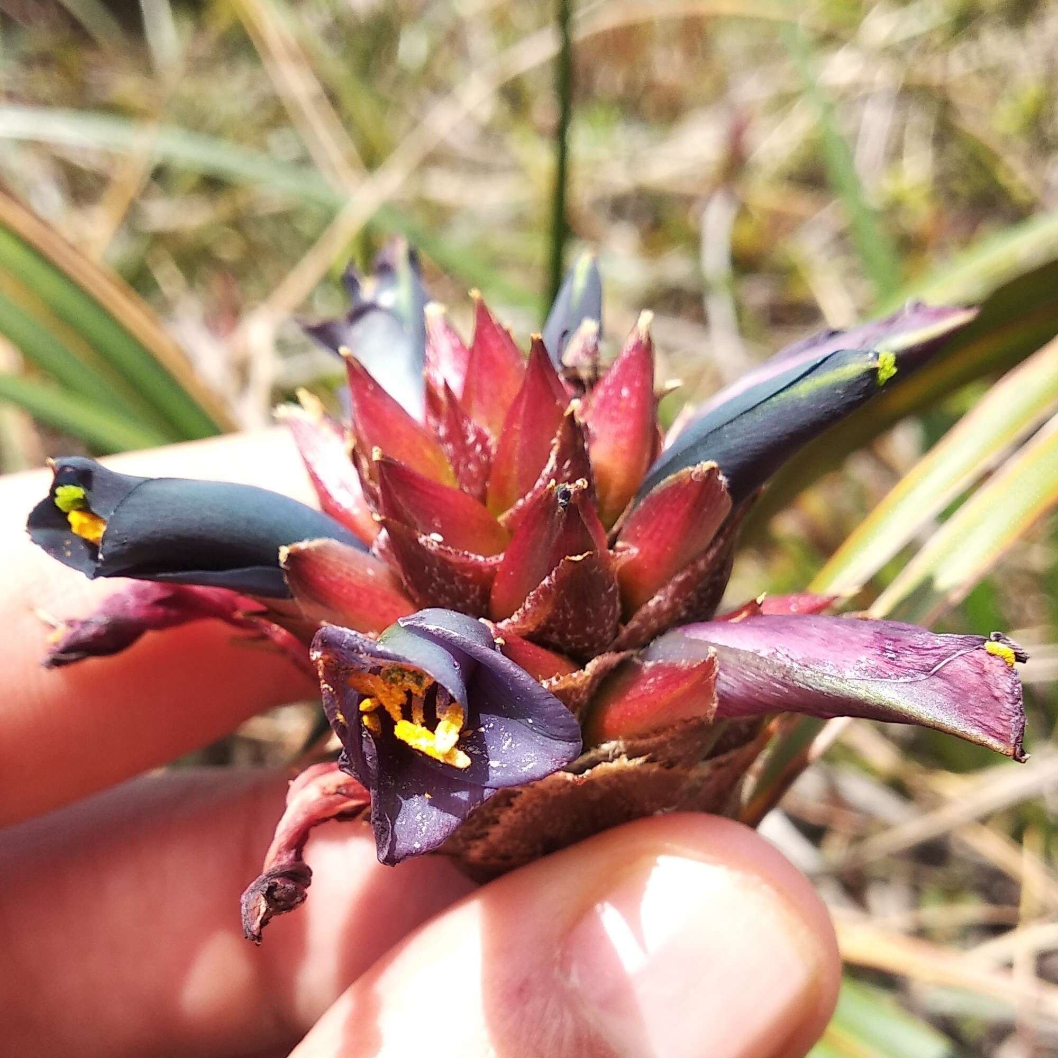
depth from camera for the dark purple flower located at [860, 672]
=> about 9.9 centimeters
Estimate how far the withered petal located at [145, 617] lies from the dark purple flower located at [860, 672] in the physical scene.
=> about 6.1 centimeters
